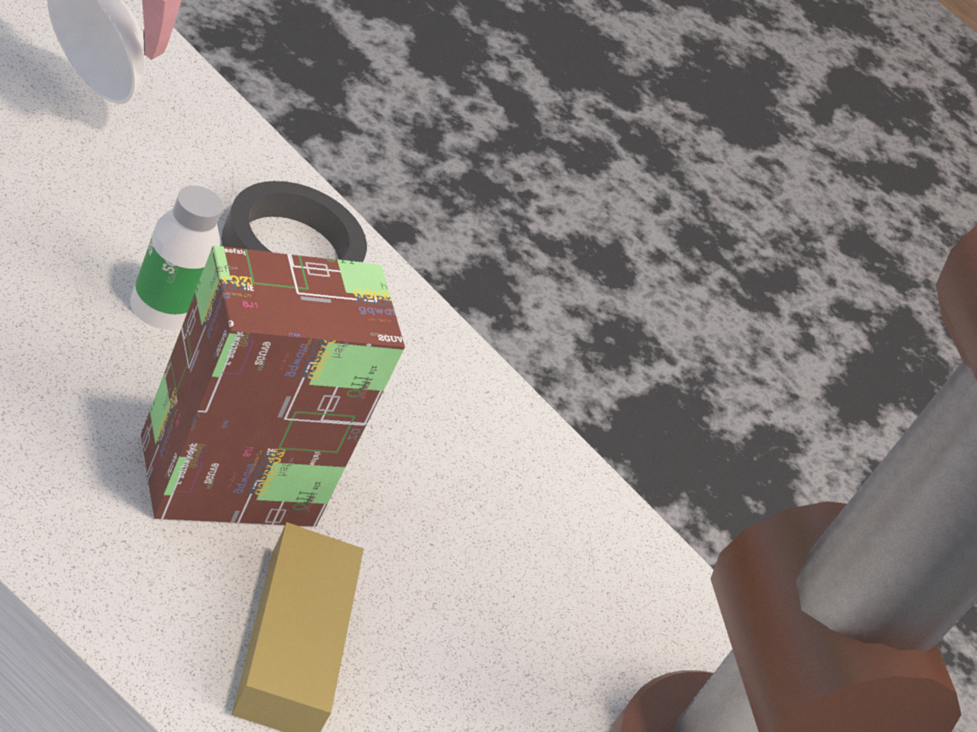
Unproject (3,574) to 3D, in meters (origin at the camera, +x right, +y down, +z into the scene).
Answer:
(-0.278, 0.120, 1.084)

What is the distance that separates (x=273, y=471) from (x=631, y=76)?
209.7 centimetres

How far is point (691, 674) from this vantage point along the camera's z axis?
3.885 ft

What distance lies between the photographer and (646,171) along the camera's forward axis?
9.701ft

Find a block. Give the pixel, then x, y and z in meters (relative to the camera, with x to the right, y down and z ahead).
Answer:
(299, 632), at (-0.110, 0.155, 1.097)

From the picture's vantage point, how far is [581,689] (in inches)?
46.81

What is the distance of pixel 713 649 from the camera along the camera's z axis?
1.257 m

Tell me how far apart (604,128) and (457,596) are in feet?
6.171

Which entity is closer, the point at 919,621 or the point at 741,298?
the point at 919,621

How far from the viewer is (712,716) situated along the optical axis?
1092 mm

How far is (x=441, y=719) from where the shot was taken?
113.1 centimetres

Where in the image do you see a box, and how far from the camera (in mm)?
(269,387), 1090 mm

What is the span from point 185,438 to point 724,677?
0.343 m

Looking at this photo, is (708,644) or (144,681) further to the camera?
(708,644)

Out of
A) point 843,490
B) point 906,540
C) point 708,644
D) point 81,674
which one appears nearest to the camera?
point 906,540

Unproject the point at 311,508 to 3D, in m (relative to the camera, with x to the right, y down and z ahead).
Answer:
(-0.111, 0.090, 1.184)

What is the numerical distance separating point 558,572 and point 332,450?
0.196m

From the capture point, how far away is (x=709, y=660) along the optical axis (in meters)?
1.249

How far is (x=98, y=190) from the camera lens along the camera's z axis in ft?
4.411
